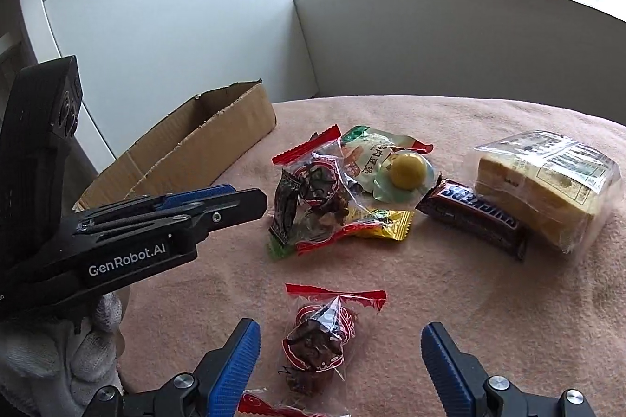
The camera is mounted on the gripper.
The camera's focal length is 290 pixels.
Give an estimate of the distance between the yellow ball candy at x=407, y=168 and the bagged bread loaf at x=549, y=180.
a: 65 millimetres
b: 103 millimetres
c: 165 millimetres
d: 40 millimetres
b: 103 millimetres
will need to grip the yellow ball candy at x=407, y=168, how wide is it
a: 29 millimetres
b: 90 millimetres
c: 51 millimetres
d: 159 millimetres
a: 29 millimetres
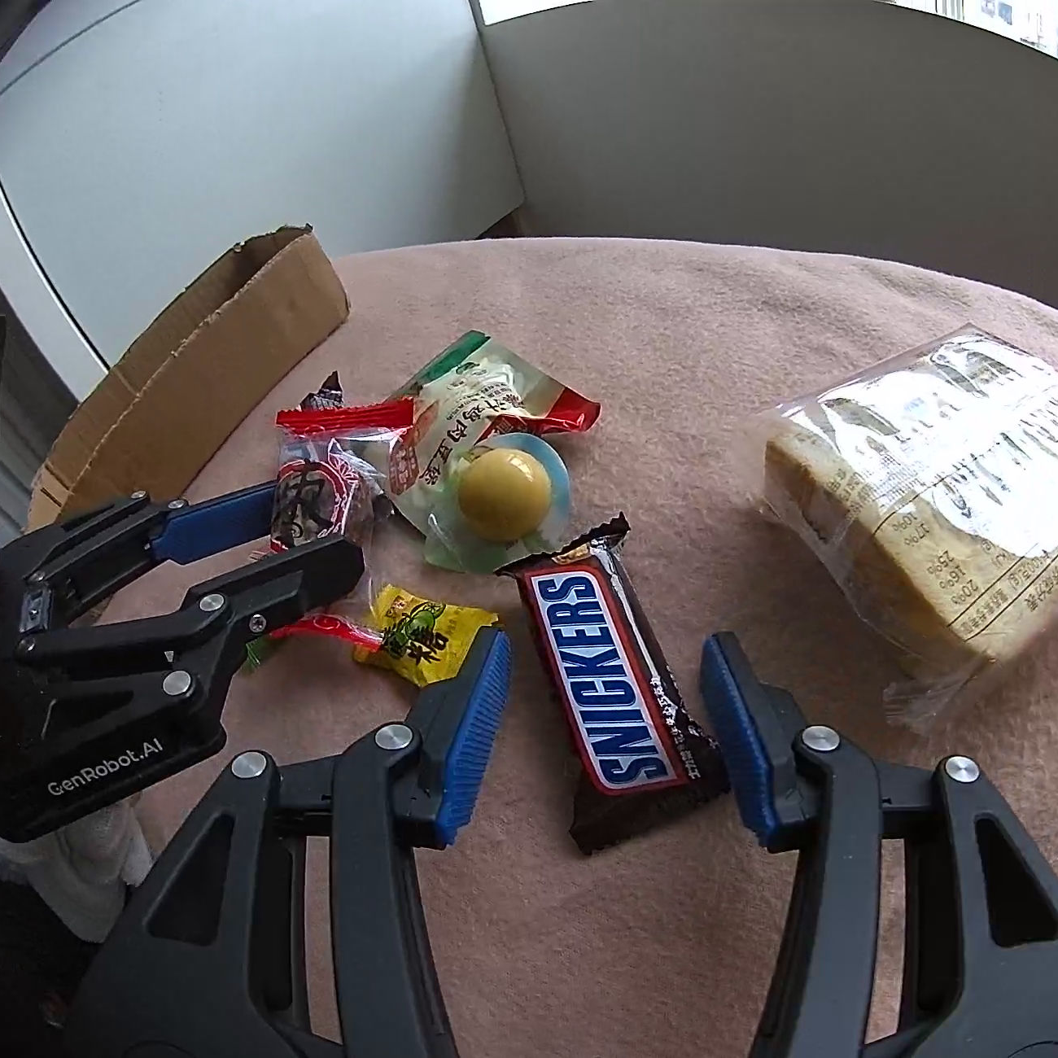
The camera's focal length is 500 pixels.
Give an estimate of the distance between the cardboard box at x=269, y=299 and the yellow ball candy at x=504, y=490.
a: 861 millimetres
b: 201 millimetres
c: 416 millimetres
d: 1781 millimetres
b: 201 millimetres
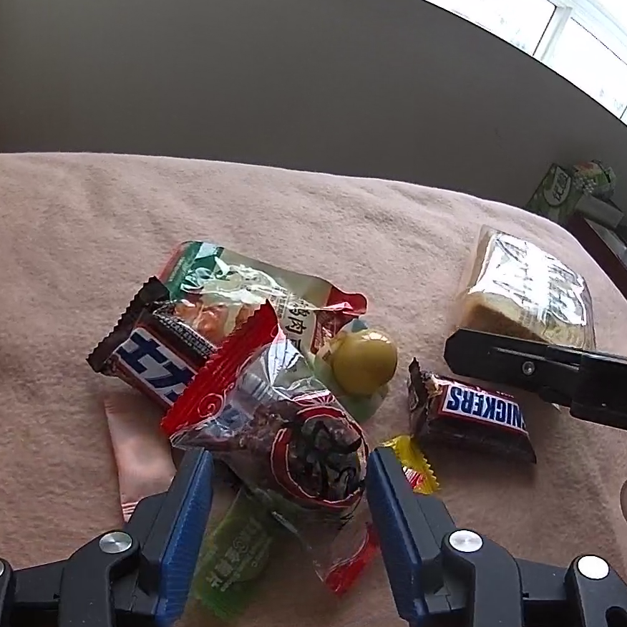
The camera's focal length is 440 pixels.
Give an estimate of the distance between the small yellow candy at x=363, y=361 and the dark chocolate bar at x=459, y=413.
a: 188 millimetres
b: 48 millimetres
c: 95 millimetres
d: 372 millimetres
b: 48 millimetres
